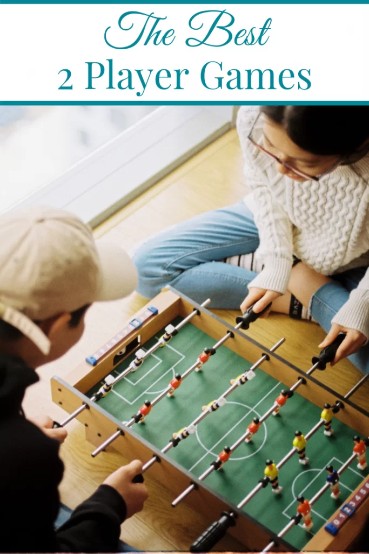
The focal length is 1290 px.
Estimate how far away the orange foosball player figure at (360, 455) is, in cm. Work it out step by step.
Endpoints: (359, 436), (360, 470)
True size ≈ 7.5 cm
Size in pixels = √((360 − 359)² + (470 − 436)²) = 34 px
Distance = focal length × true size ÷ size in pixels = 1290 × 7.5 ÷ 34 = 284.6 cm
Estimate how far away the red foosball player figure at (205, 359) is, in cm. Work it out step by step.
Endpoints: (214, 348), (195, 371)
True size ≈ 6.9 cm
Size in pixels = √((214 − 195)² + (371 − 348)²) = 30 px
Distance = focal length × true size ÷ size in pixels = 1290 × 6.9 ÷ 30 = 296.7 cm
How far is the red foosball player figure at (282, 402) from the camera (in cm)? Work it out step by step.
Endpoints: (291, 390), (272, 414)
True size ≈ 6.9 cm
Size in pixels = √((291 − 272)² + (414 − 390)²) = 31 px
Distance = focal length × true size ÷ size in pixels = 1290 × 6.9 ÷ 31 = 287.1 cm
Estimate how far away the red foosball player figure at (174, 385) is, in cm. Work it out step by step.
Endpoints: (181, 375), (167, 395)
True size ≈ 5.5 cm
Size in pixels = √((181 − 167)² + (395 − 375)²) = 24 px
Distance = focal length × true size ÷ size in pixels = 1290 × 5.5 ÷ 24 = 295.6 cm
